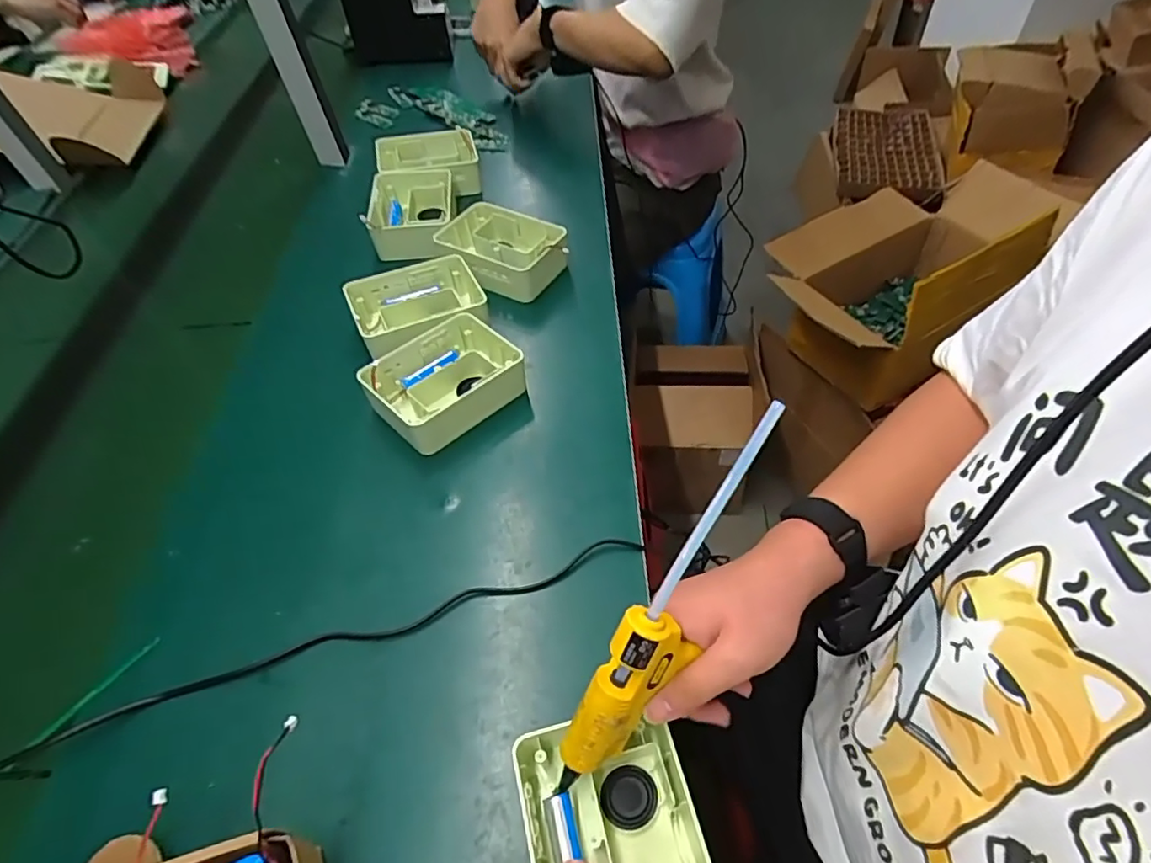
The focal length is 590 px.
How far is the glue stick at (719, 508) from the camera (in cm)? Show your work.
Endpoints: (781, 401), (648, 618)
True size ≈ 14.8 cm
Apparent size = sqrt((781 - 648)^2 + (618 - 401)^2) = 255 px
Distance = focal length * true size / apparent size = 590 * 14.8 / 255 = 34.2 cm
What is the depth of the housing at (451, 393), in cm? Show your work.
Endpoints: (385, 422), (506, 338)
True size ≈ 15.4 cm
Apparent size = sqrt((506 - 385)^2 + (422 - 338)^2) = 147 px
Distance = focal length * true size / apparent size = 590 * 15.4 / 147 = 61.8 cm
